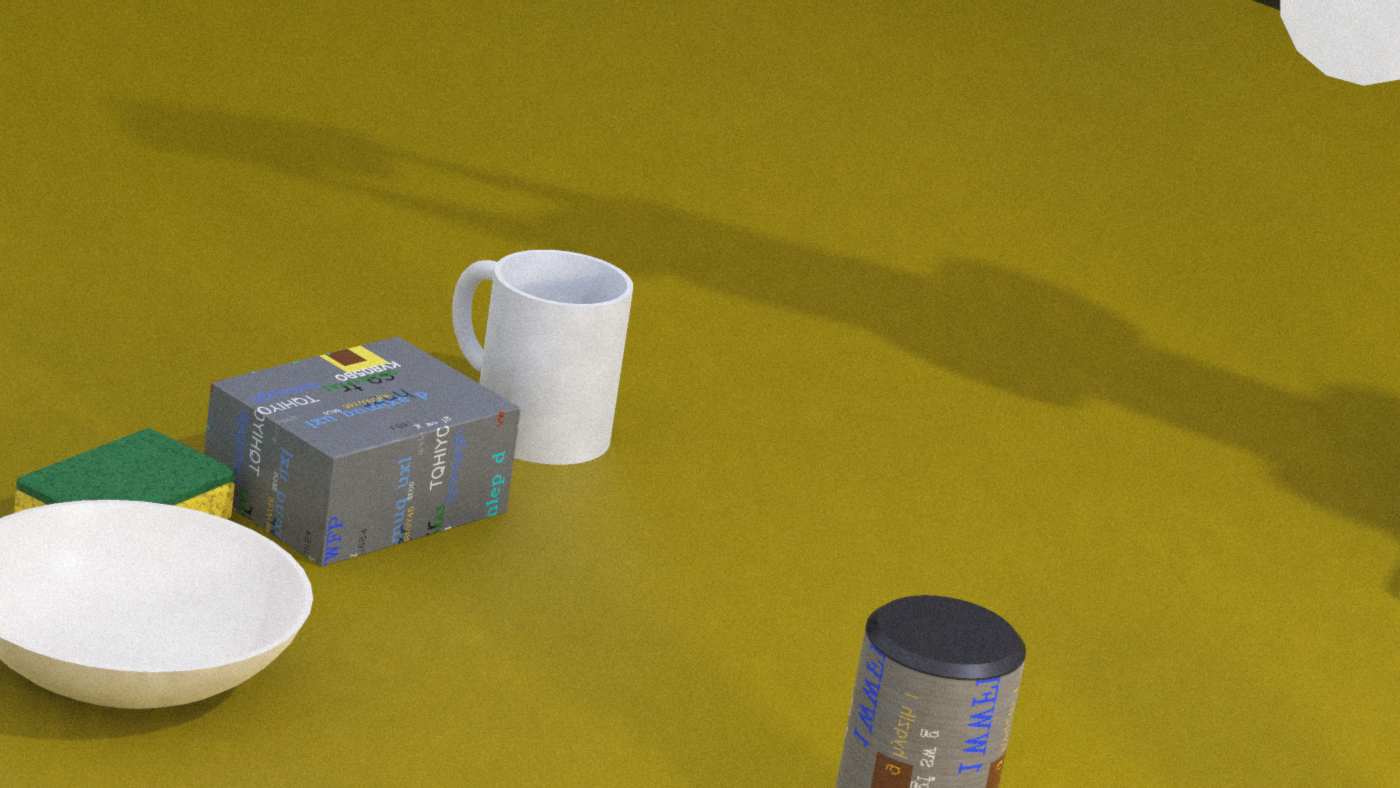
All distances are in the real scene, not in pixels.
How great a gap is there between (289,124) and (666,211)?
239 mm

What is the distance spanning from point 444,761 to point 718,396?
1.427 ft

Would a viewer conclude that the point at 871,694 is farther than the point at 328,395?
No

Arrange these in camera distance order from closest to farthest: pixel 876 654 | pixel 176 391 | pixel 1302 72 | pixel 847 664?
pixel 876 654, pixel 847 664, pixel 176 391, pixel 1302 72

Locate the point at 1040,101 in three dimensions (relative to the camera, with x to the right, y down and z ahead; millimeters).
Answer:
(229, -197, 2496)

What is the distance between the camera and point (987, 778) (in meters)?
1.510

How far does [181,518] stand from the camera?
168.0 centimetres

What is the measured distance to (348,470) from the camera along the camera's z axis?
1.725 meters

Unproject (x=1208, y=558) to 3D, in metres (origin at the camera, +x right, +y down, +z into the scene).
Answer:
(0.259, 0.084, 1.888)

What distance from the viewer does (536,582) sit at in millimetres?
1757

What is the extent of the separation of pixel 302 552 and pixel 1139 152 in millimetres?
866

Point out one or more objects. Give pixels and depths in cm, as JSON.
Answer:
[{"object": "mug", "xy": [550, 347], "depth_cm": 184.9}, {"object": "bowl", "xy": [142, 601], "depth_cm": 166.8}]

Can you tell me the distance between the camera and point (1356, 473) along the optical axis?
2.012 meters

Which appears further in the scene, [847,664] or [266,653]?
[847,664]

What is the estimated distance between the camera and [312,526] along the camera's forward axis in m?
1.736

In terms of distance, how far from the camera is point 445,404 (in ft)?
5.856

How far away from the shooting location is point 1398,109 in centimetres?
259.2

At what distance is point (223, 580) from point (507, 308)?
0.252 metres
